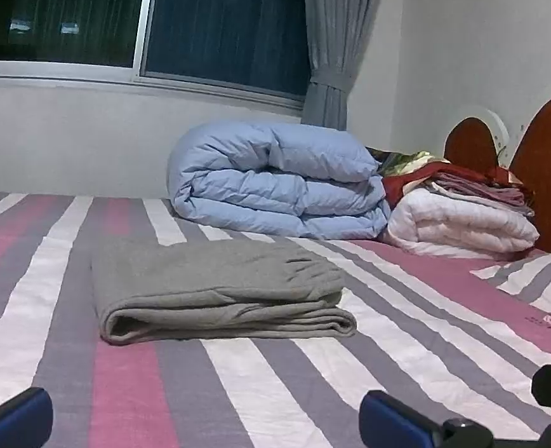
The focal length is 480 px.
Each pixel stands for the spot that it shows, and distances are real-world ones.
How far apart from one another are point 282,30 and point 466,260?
1.402 m

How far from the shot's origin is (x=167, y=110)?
188.4 cm

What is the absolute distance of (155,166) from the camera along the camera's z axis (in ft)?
6.180

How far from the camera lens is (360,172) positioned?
45.92 inches

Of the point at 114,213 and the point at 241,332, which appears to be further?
the point at 114,213

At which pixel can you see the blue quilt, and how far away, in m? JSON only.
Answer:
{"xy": [276, 183], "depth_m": 1.127}

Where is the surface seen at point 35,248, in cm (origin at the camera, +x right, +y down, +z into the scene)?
(-37.2, 3.1, 66.8)

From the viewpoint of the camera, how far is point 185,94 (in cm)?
192.2

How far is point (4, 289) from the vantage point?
1.585ft

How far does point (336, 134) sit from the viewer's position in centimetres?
120.1

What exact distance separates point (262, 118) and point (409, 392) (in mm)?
1781

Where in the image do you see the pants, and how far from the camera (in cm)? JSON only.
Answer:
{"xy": [220, 297], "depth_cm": 45.4}

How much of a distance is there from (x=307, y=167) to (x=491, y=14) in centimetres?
123.0

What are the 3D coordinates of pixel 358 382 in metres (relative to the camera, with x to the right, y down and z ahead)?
(0.079, 0.141, 0.410)

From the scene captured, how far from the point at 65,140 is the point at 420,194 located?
133.7 centimetres

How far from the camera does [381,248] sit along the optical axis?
1.140m

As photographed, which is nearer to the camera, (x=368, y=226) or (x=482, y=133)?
(x=368, y=226)

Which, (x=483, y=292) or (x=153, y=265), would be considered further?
(x=483, y=292)

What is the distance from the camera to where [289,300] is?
51.4 cm
